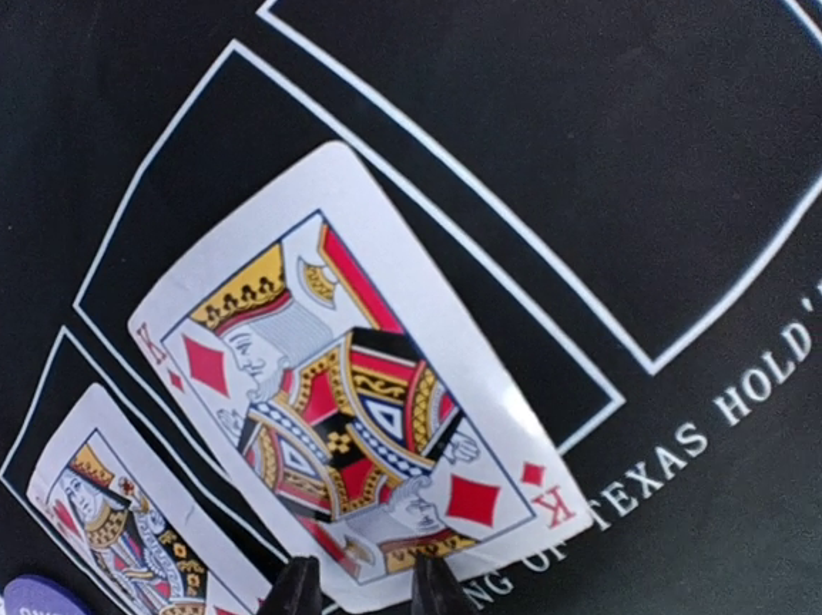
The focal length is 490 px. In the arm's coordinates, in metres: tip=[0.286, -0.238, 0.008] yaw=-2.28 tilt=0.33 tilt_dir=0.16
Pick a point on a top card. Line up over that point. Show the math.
Top card: at (307, 335)
Spot straight below the gripper: (368, 571)
Gap right in the image ~ -0.010 m
Gap up in the image ~ 0.052 m
Image right, in the arm's axes = (cos(yaw), sin(yaw)) = (cos(-2.28), sin(-2.28)) = (-0.651, -0.759)
Image up, in the arm's axes = (-sin(yaw), cos(yaw)) = (0.759, -0.651)
Move = gap right * image right + gap up * image up = -0.010 * (-0.651, -0.759) + 0.052 * (0.759, -0.651) = (0.046, -0.026) m
Goal = tip + move = (0.286, -0.238) + (0.046, -0.026) = (0.332, -0.264) m
Length of the move = sqrt(0.046**2 + (-0.026)**2) = 0.053 m
Already lined up (within 0.02 m)? 0.053 >= 0.02, so no
